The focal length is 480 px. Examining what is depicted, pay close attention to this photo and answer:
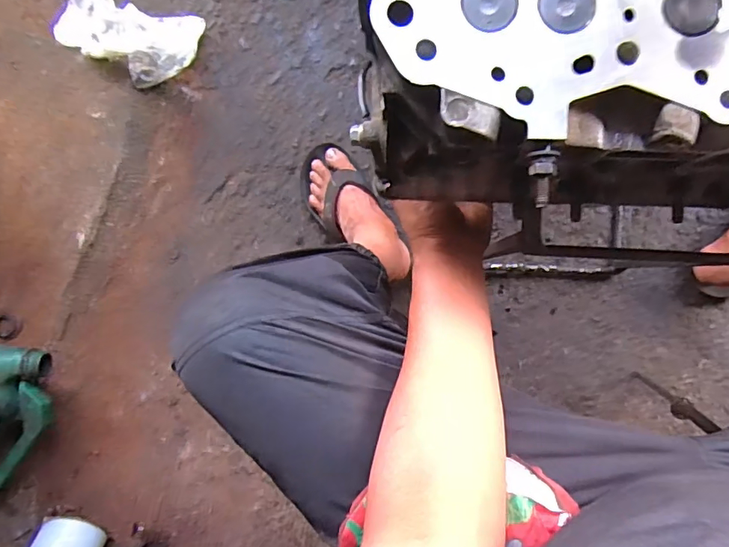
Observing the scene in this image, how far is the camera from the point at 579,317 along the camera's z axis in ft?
2.487

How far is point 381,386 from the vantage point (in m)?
0.356

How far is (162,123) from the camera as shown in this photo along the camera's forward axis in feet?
2.717

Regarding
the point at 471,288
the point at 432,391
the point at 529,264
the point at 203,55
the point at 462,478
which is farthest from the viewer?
the point at 203,55

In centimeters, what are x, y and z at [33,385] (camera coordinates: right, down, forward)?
(-48.2, 16.5, 74.9)

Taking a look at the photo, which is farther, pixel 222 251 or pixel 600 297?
pixel 222 251

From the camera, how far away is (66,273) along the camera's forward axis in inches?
32.45

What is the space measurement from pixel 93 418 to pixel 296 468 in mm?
662

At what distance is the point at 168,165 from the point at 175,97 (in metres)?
0.113

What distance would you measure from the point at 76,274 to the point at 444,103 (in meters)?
0.772

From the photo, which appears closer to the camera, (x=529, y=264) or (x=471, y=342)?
(x=471, y=342)

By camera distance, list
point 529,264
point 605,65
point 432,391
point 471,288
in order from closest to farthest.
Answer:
point 605,65, point 432,391, point 471,288, point 529,264

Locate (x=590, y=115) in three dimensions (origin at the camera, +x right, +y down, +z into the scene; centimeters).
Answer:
(12.5, -8.7, 25.7)

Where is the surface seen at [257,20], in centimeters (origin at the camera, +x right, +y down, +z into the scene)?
(-17.6, -42.1, 82.7)

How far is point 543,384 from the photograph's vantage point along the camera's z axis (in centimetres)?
77.8

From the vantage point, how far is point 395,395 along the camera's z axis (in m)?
0.344

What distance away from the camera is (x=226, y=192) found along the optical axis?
0.839 meters

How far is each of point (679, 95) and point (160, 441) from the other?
0.872 meters

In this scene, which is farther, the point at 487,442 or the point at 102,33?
the point at 102,33

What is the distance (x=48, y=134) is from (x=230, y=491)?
648 mm

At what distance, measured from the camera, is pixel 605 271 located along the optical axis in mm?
740

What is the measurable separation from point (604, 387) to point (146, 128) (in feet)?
2.824

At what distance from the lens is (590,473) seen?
348mm
